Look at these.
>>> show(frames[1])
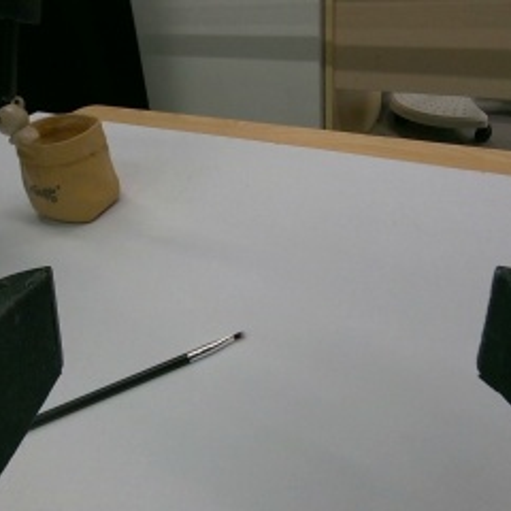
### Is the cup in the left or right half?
left

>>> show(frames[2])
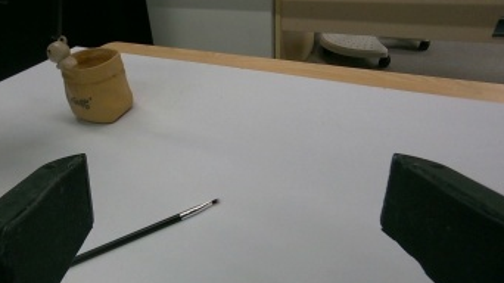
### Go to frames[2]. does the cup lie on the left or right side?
left

